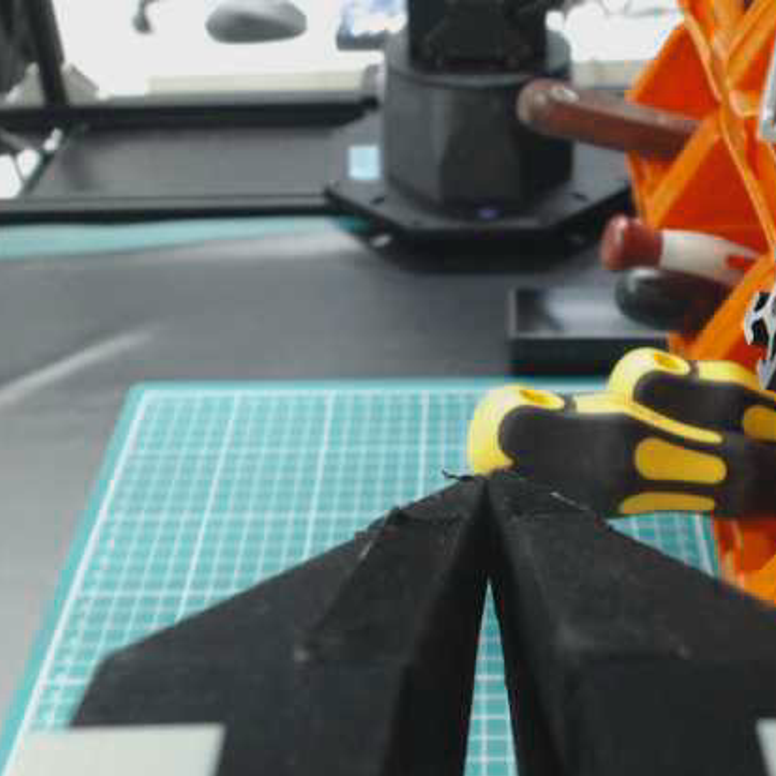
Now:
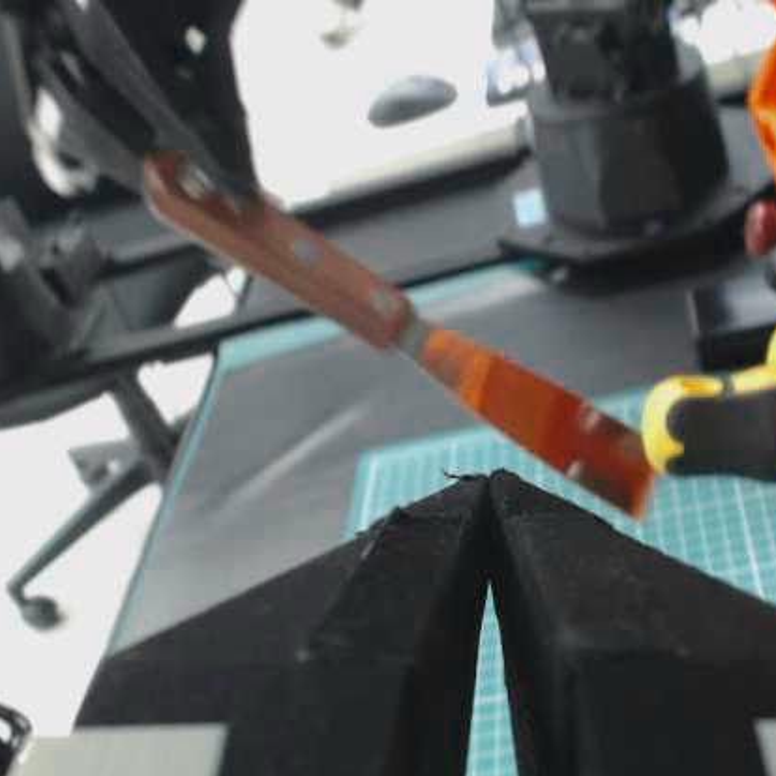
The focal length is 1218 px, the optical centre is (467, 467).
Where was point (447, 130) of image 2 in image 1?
[289, 59]
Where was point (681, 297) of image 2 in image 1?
[502, 292]
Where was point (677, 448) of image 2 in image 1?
[506, 461]
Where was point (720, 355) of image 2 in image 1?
[533, 363]
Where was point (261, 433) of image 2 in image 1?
[24, 338]
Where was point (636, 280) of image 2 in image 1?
[460, 263]
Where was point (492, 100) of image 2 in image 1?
[342, 41]
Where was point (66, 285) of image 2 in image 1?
out of view
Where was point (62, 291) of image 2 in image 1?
out of view
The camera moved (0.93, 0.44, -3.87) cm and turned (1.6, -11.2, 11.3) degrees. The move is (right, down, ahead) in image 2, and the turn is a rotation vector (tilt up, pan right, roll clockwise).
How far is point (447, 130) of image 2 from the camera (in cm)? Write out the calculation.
Match in image 1: (289, 59)
Lens distortion: small
Without the rotation = (289, 59) rotated by (-1.6, 11.2, -11.3) degrees = (456, 121)
Shift in x = 456 − 447 = 9 px, too small to triangulate
Estimated depth ≈ 108.5 cm
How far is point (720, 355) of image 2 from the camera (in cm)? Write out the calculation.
Match in image 1: (533, 363)
Lens distortion: small
Without the rotation = (533, 363) rotated by (-1.6, 11.2, -11.3) degrees = (756, 360)
Shift in x = 756 − 720 = 36 px
Pixels from centre = 756 − 467 = 289 px
Depth = (focal length × move right − pixels from centre × move ahead) ÷ shift = (1218 × 0.93 − 289 × (-3.87)) ÷ 36 = (1132.74 − (-1118.43)) ÷ 36 = 2251.17 ÷ 36 = 62.5 cm
